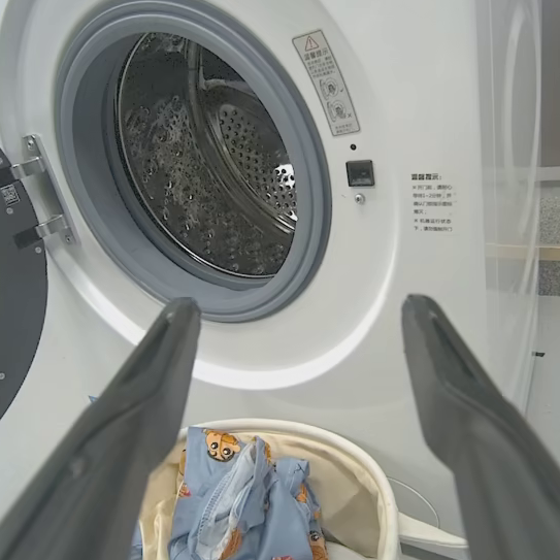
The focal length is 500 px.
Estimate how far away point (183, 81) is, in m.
0.828
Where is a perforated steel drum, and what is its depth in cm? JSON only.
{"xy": [205, 158], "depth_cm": 88.7}
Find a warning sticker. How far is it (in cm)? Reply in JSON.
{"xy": [310, 44], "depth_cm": 39.0}
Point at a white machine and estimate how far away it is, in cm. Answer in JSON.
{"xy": [237, 39], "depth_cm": 41.2}
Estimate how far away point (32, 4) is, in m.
0.500
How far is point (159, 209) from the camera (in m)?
0.689
